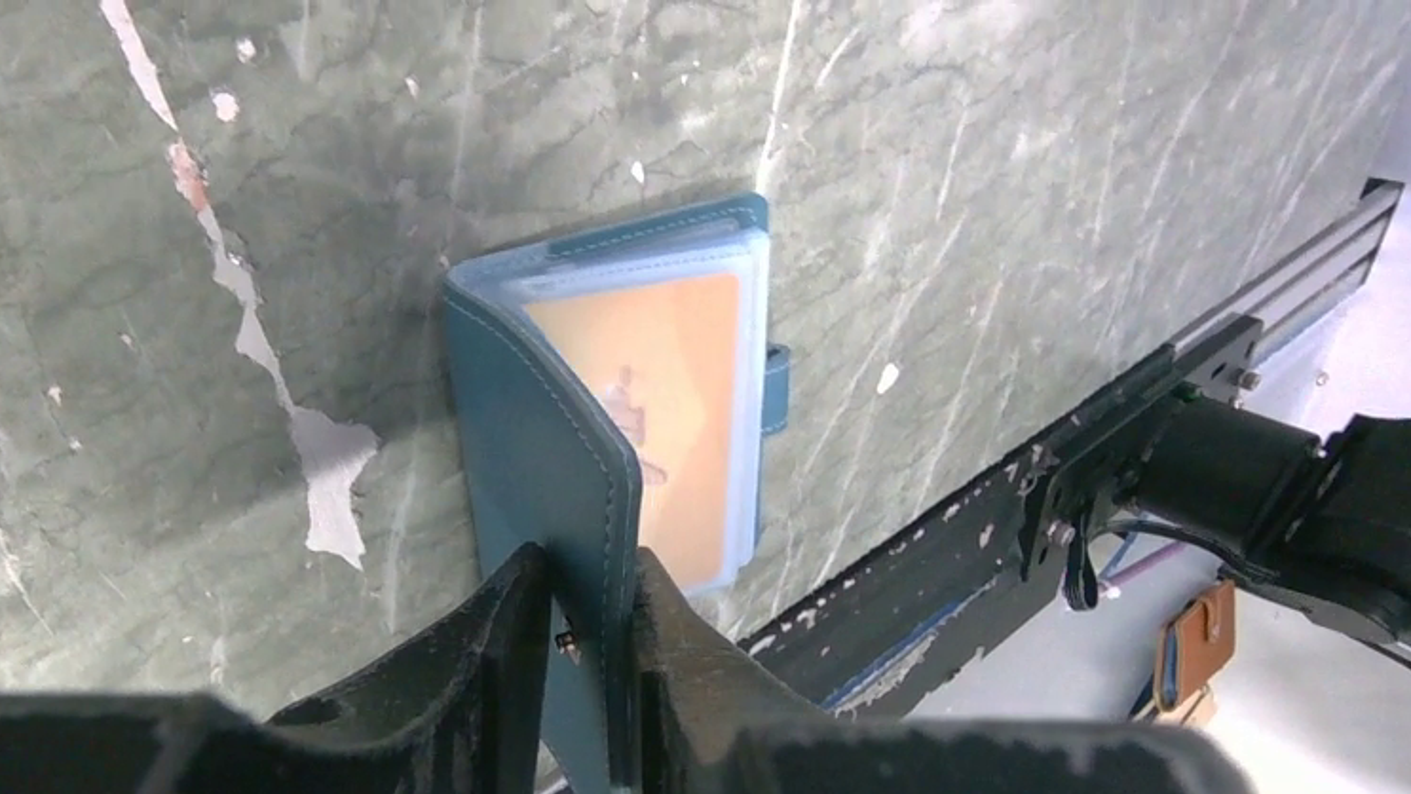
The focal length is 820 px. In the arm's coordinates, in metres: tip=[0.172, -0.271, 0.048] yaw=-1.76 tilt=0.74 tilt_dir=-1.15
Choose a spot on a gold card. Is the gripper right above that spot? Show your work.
Gold card: pixel (646, 340)
Spot straight below the gripper: (500, 487)
Offset right in the picture ≈ 0.035 m
Offset up in the picture ≈ 0.025 m
Picture right, in the arm's axes = (cos(yaw), sin(yaw)) = (cos(-1.76), sin(-1.76)) = (-0.188, -0.982)
Picture up, in the arm's axes = (-sin(yaw), cos(yaw)) = (0.982, -0.188)
Move = offset right × picture right + offset up × picture up = 0.035 × (-0.188, -0.982) + 0.025 × (0.982, -0.188) = (0.018, -0.039) m
New position = tip + move = (0.172, -0.271) + (0.018, -0.039) = (0.190, -0.310) m
Distance to move = √(0.018² + (-0.039)²) = 0.043 m
Lined up (within 0.02 m)? 0.043 ≥ 0.02, so no
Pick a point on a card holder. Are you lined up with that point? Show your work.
Card holder: pixel (572, 473)
Spot straight below the gripper: (500, 487)
Offset right in the picture ≈ -0.010 m, after correcting for the viewing angle (in raw pixels, the point is right of the landing spot)
Offset up in the picture ≈ 0.027 m
Picture right, in the arm's axes = (cos(yaw), sin(yaw)) = (cos(-1.76), sin(-1.76)) = (-0.188, -0.982)
Picture up, in the arm's axes = (-sin(yaw), cos(yaw)) = (0.982, -0.188)
Move = offset right × picture right + offset up × picture up = -0.010 × (-0.188, -0.982) + 0.027 × (0.982, -0.188) = (0.028, 0.005) m
New position = tip + move = (0.172, -0.271) + (0.028, 0.005) = (0.200, -0.266) m
Distance to move = √(0.028² + 0.005²) = 0.028 m
Lined up (within 0.02 m)? 0.028 ≥ 0.02, so no
